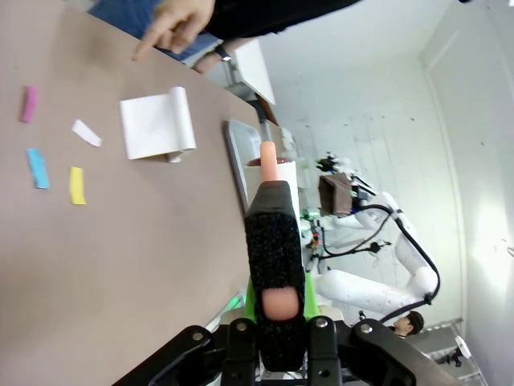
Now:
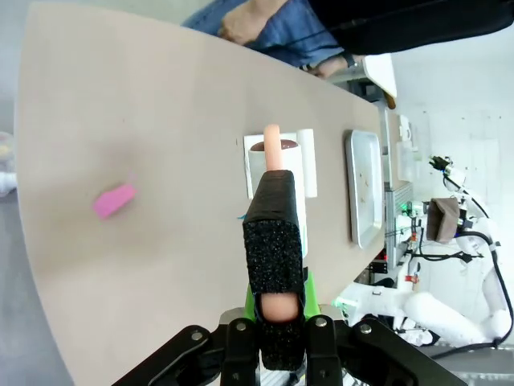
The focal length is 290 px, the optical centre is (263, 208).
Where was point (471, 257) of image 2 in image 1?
[379, 245]
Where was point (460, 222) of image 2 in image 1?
[354, 194]
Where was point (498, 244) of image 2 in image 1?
[400, 211]
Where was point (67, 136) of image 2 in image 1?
out of view
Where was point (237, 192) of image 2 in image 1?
[114, 153]
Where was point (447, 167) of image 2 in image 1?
[335, 167]
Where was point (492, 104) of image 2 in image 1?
[373, 105]
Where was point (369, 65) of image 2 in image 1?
[244, 70]
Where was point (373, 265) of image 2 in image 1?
hidden
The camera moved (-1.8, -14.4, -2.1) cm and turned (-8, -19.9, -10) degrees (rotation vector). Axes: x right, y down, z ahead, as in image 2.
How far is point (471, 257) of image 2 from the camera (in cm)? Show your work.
In image 1: (379, 245)
Lens distortion: too large to triangulate
Depth ~ 201.0 cm
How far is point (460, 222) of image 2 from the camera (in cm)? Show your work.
In image 1: (354, 194)
Lens distortion: too large to triangulate
Depth ~ 85.9 cm
